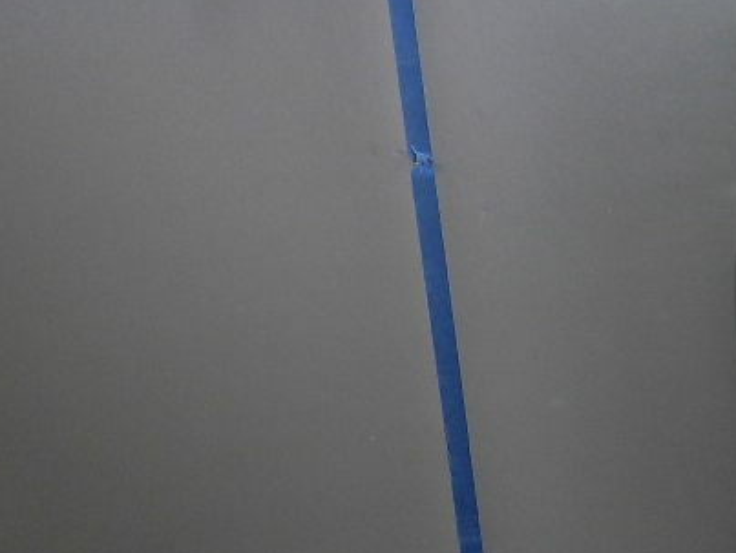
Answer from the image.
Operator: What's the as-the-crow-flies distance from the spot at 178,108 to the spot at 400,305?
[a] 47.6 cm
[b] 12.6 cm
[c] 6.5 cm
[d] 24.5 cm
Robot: [b]
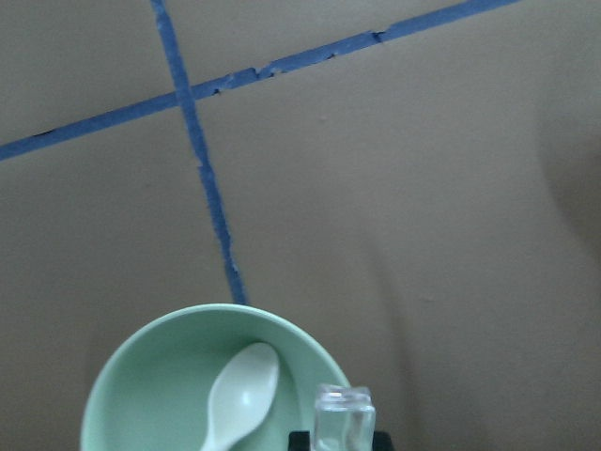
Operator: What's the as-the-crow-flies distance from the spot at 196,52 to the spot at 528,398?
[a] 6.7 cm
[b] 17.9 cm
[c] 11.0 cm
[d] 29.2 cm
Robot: [d]
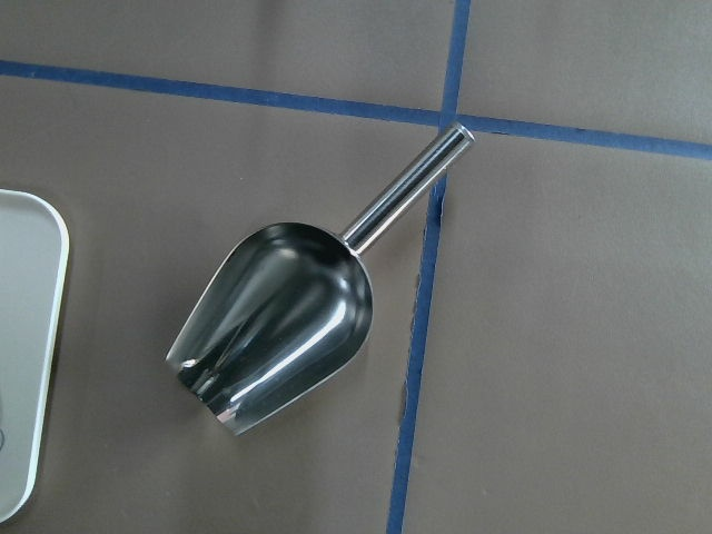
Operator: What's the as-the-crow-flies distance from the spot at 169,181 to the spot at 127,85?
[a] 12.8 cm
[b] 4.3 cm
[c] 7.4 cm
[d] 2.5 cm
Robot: [c]
